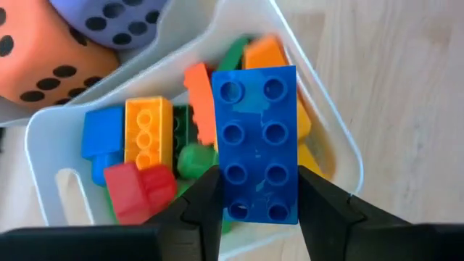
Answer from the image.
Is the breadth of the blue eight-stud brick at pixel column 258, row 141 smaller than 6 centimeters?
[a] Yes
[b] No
[a] Yes
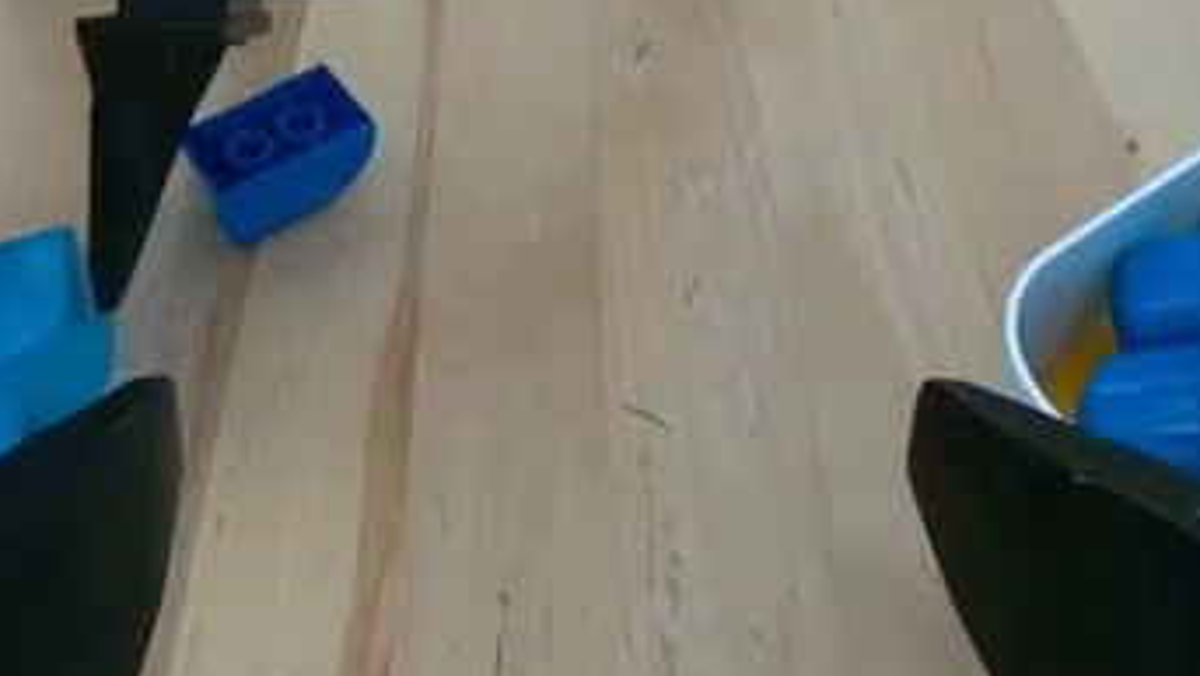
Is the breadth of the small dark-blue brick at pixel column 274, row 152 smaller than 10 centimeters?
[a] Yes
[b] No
[a] Yes
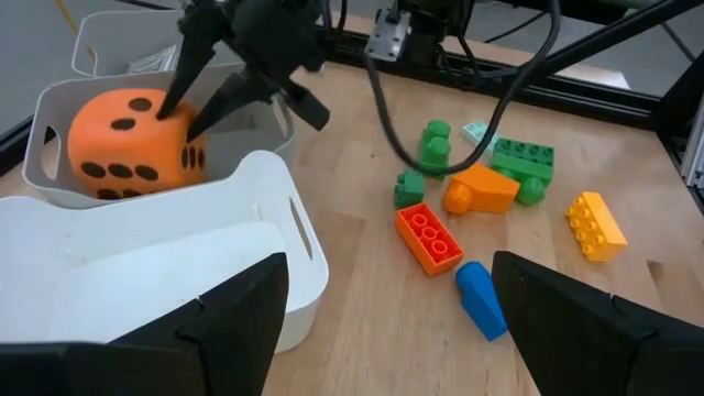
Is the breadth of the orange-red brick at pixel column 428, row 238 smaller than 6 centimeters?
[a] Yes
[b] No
[a] Yes
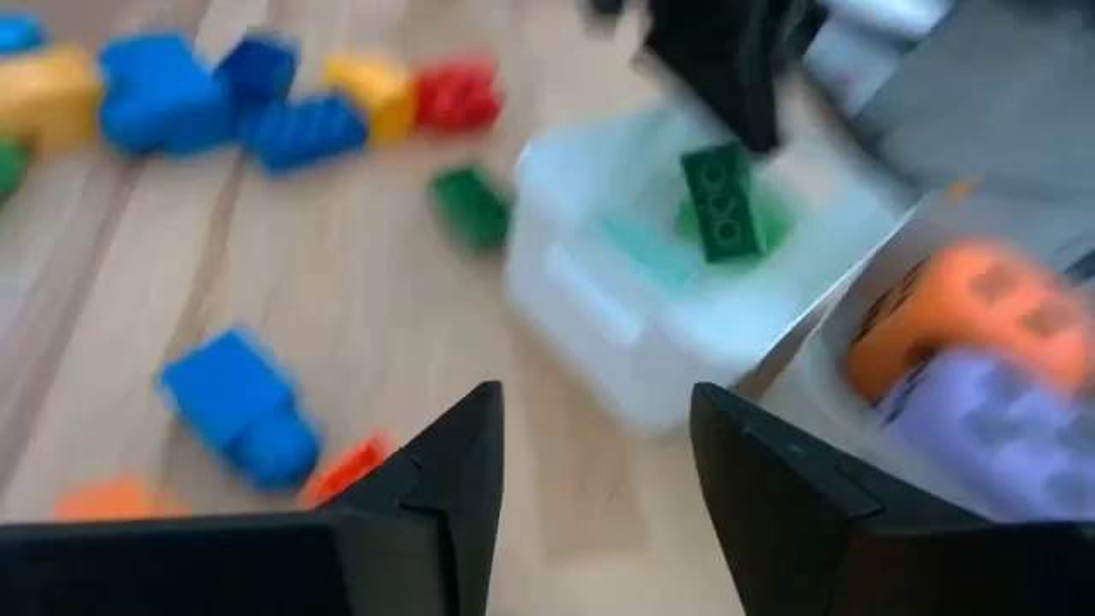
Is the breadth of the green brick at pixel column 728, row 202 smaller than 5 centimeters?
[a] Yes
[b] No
[a] Yes
